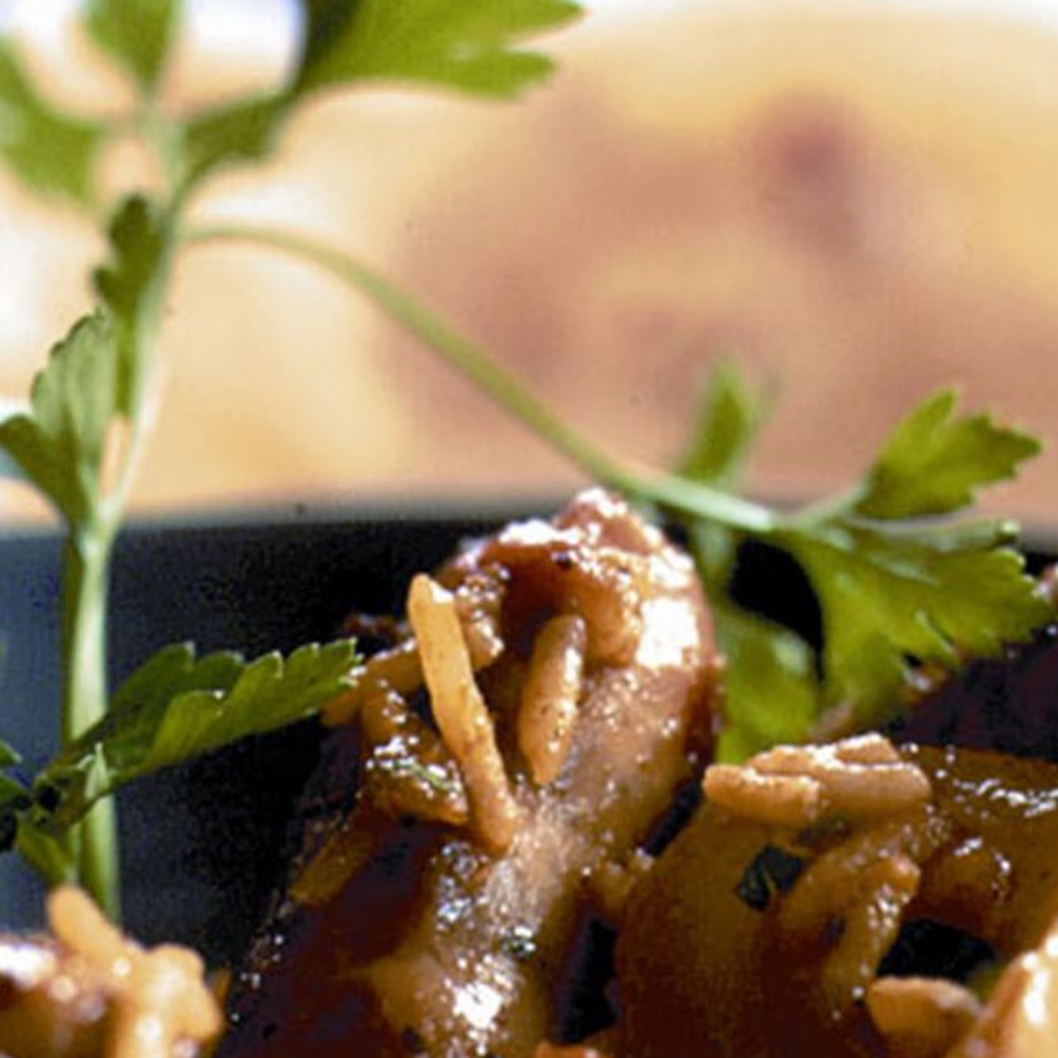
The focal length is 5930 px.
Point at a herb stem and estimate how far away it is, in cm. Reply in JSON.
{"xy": [491, 378], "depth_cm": 36.3}
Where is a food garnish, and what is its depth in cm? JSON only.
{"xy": [86, 439], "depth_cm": 35.8}
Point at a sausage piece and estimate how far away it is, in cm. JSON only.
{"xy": [419, 976], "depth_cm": 32.0}
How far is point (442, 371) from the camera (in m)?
0.516
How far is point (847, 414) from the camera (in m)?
0.504
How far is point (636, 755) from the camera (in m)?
0.334
